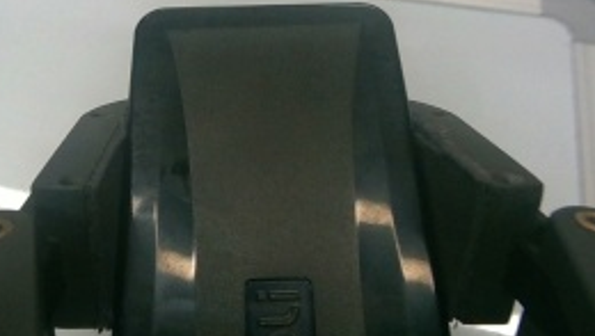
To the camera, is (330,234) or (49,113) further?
(49,113)

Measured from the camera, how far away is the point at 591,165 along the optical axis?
0.444 ft

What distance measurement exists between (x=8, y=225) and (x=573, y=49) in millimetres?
150

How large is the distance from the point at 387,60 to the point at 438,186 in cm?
2.5

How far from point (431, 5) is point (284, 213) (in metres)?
0.105

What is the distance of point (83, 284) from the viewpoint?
69mm

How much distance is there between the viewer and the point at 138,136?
3.26 inches

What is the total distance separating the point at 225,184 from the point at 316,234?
1.6 cm

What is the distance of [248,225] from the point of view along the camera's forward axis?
0.076 m

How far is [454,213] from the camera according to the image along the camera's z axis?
7.9 centimetres

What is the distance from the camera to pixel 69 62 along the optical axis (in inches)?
5.71

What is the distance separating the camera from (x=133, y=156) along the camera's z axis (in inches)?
3.20

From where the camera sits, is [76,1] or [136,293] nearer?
[136,293]

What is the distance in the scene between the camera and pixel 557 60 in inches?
5.86

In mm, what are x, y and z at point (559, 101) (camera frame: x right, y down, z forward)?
(70, -18, 144)

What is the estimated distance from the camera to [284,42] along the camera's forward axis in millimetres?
92

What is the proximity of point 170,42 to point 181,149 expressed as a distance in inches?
0.90

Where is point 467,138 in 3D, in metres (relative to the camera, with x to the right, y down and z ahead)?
(0.028, -0.005, 0.087)

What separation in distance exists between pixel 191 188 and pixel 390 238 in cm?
3.2

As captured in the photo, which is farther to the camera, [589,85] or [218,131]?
[589,85]

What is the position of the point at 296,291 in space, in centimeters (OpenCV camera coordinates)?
(0.0, 1.8, 7.3)
